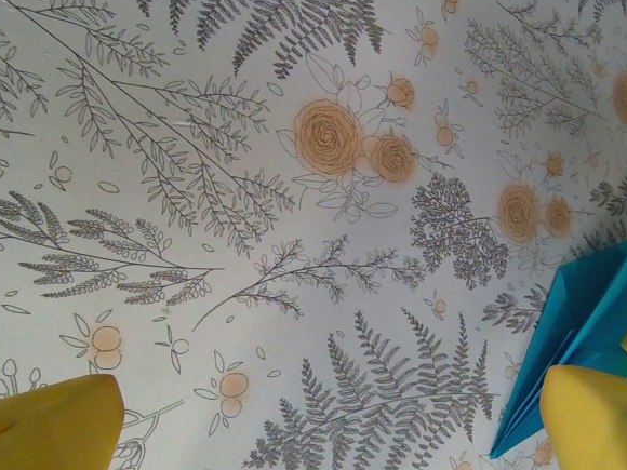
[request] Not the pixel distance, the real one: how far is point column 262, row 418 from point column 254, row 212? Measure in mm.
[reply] 97
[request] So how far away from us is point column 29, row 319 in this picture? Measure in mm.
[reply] 160
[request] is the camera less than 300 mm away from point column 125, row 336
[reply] yes
